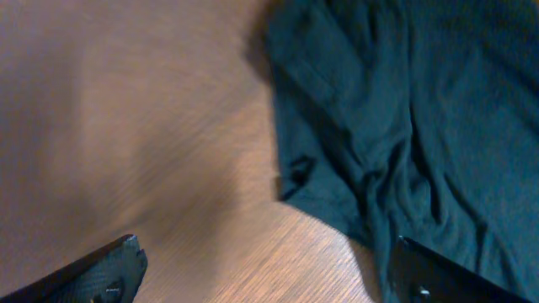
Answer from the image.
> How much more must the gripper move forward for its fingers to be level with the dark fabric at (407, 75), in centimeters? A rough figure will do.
Close to 11 cm.
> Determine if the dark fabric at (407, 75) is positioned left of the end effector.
No.
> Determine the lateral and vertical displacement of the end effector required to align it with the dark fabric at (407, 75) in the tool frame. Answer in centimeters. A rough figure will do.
Shift 9 cm to the right and 4 cm up.
